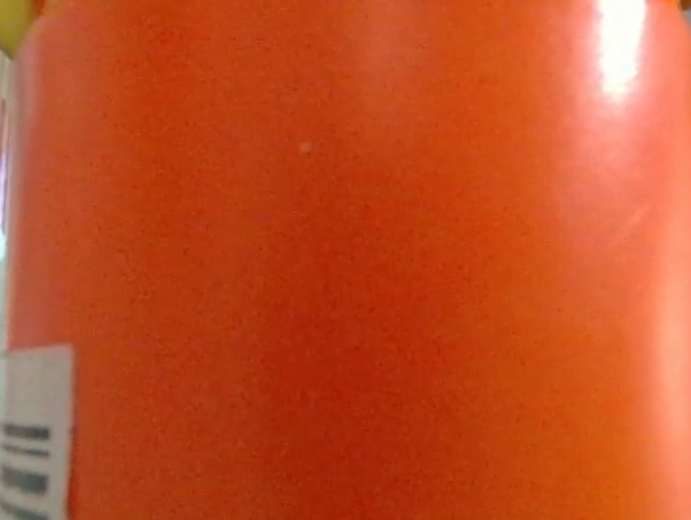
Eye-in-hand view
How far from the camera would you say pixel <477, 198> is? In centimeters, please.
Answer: 4.6
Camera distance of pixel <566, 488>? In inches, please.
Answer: 1.8
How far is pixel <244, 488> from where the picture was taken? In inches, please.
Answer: 1.8
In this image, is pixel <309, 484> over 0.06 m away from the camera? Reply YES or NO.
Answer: NO
